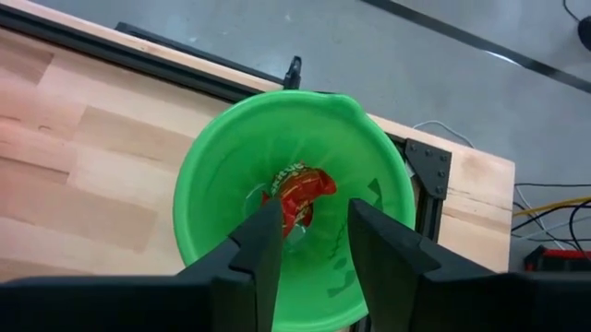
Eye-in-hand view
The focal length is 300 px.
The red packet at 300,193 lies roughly 17.5 centimetres from the fingertips.
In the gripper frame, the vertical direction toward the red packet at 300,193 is down.
